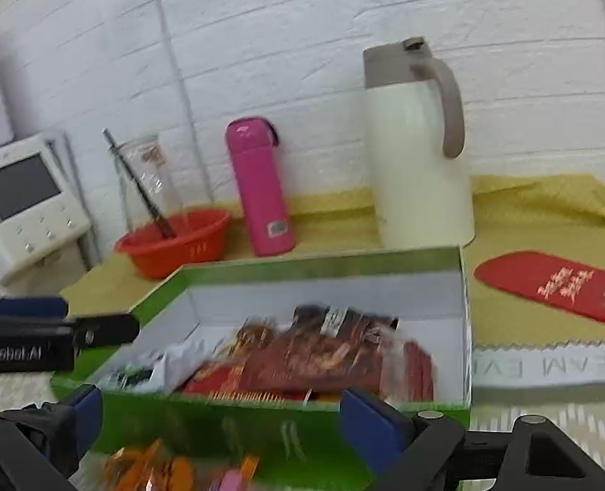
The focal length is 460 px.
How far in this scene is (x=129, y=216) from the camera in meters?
0.69

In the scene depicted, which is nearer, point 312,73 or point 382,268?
point 382,268

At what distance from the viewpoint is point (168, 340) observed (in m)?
0.44

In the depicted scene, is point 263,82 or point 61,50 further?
point 61,50

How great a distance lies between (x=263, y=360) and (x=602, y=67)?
593 mm

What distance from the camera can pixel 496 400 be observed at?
0.30m

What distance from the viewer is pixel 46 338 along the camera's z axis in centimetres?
18.5

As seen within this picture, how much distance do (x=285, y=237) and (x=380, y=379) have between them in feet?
1.35

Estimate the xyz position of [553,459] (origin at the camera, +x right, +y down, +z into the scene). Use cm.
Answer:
(5.2, 4.1, 7.7)

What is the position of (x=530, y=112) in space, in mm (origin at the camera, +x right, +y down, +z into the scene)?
(324, -186, 584)

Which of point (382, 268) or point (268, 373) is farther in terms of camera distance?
point (382, 268)

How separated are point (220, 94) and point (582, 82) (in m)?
0.55

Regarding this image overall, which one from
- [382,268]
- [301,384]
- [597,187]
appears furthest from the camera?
[597,187]

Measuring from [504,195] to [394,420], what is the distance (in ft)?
1.91

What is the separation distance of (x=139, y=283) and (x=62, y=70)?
1.554 feet

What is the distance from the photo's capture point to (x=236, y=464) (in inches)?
10.06

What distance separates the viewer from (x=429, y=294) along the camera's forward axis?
408 mm

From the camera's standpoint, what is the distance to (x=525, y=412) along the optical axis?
0.28 metres

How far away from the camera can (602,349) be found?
312mm

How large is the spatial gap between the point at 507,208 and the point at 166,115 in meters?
0.56

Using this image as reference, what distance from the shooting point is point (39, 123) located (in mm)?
846

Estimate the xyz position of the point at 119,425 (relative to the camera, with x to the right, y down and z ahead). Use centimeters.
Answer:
(-12.0, 12.1, 28.1)

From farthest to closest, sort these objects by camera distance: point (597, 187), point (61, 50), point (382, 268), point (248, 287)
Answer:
point (61, 50) > point (597, 187) > point (248, 287) > point (382, 268)
